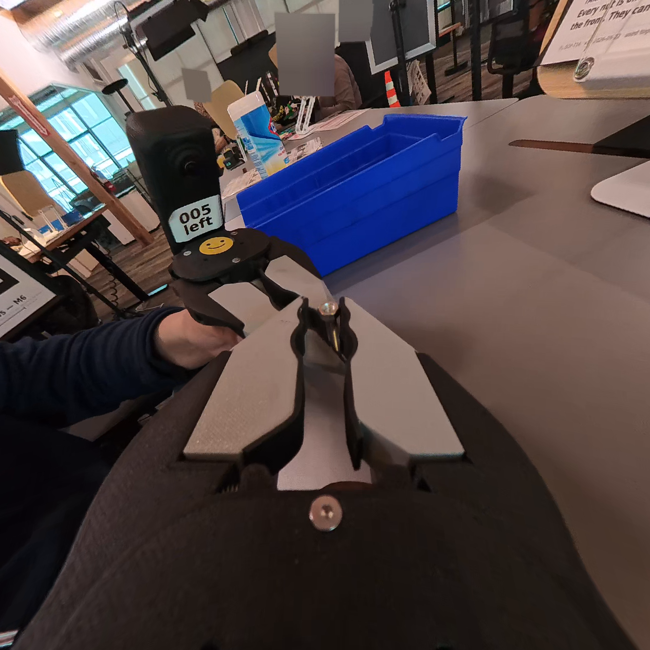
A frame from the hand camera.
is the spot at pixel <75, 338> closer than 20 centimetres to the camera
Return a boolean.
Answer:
False
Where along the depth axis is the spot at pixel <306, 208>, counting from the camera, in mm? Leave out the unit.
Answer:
297
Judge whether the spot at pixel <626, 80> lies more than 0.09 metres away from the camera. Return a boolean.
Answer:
True
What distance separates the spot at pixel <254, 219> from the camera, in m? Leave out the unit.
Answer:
0.486
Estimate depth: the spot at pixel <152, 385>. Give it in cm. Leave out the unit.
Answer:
31.4
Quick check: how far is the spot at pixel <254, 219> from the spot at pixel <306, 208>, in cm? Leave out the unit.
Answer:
22.4
